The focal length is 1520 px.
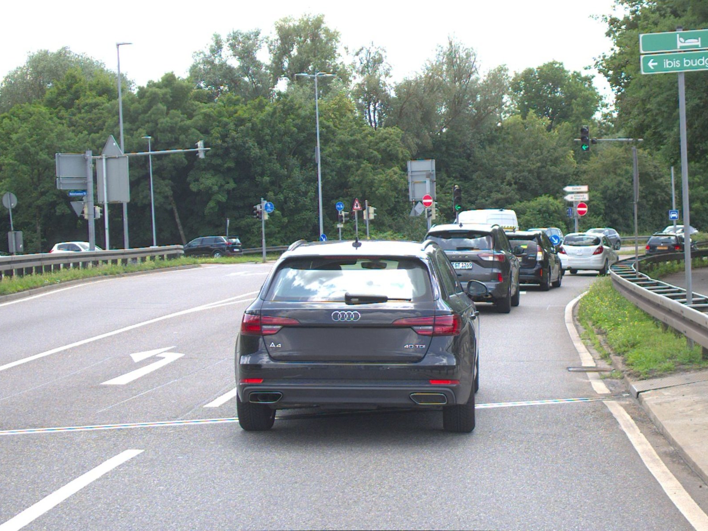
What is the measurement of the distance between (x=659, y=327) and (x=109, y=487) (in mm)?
13067

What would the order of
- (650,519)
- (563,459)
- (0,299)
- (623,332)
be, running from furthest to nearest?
(0,299) > (623,332) > (563,459) > (650,519)

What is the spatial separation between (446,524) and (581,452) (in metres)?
2.84

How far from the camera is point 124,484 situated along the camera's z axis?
30.2 ft

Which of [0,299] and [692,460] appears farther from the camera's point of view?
[0,299]

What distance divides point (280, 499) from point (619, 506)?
74.7 inches

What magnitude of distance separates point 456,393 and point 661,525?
8.88 ft

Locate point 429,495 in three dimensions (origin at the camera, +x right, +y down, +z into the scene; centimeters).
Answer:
(44, 133, 883)

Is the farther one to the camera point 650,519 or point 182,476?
point 182,476

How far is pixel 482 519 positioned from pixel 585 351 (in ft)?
37.3

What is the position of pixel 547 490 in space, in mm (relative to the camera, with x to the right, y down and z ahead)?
(1164, 1348, 9114)

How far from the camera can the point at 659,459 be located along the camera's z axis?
10198mm

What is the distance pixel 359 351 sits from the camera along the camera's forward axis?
10336mm

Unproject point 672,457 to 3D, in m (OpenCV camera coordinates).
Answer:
(2.16, 1.29, 10.25)

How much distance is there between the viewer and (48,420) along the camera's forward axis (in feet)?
40.3

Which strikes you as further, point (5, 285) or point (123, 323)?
point (5, 285)

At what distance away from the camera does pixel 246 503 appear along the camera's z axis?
8553mm

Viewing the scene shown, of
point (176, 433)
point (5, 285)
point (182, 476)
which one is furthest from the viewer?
point (5, 285)

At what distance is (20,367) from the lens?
17.0 metres

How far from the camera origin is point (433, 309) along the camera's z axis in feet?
34.0

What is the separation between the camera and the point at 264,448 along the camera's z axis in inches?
422

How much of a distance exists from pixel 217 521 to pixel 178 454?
250 centimetres

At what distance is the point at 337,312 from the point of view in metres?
10.4
